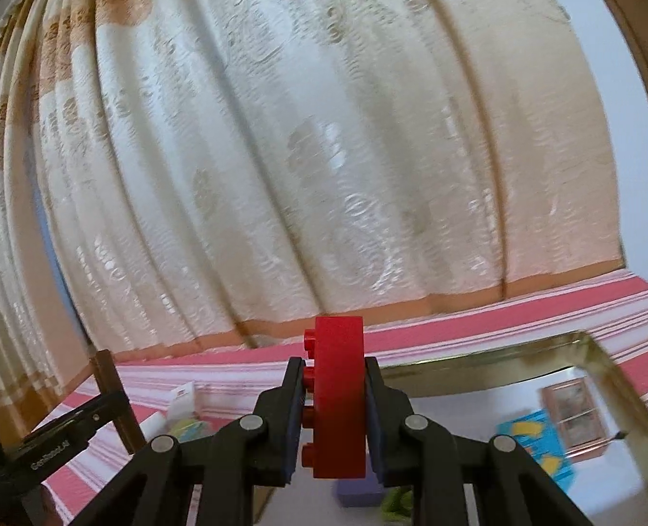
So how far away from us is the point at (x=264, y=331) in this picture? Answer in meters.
Approx. 0.481 meters.
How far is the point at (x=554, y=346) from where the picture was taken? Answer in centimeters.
Approx. 19.4 centimeters.
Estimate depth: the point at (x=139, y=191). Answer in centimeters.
Approx. 39.9 centimeters.
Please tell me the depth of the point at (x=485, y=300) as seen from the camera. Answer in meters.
Approx. 0.379 meters.
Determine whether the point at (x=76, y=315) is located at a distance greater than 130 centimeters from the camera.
No.
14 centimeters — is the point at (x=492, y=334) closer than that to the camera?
No.
